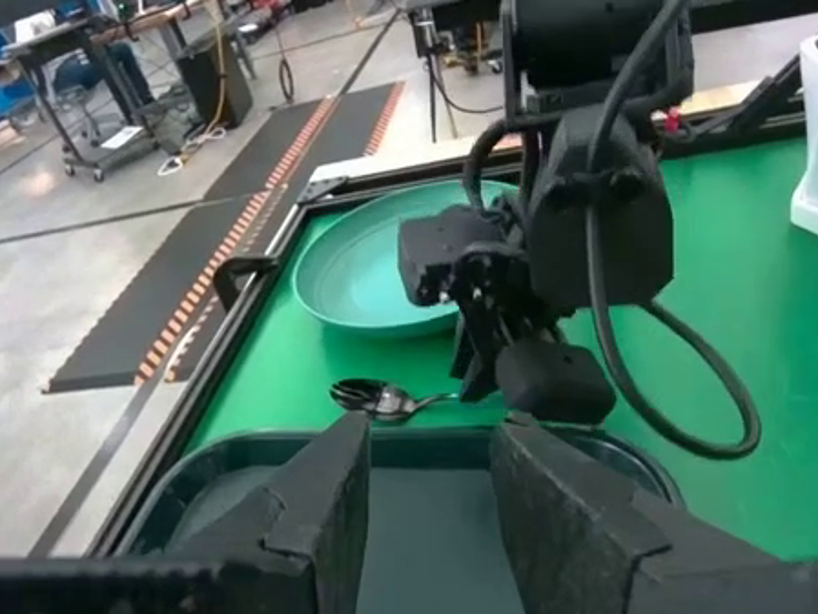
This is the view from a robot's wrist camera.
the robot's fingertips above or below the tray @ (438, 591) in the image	Above
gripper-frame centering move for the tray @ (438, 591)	Right by 24 millimetres, then down by 198 millimetres
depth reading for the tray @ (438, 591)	336 millimetres
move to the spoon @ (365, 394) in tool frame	Left by 20 millimetres, then down by 144 millimetres, then forward by 315 millimetres
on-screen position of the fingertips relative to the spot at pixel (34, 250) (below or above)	Below
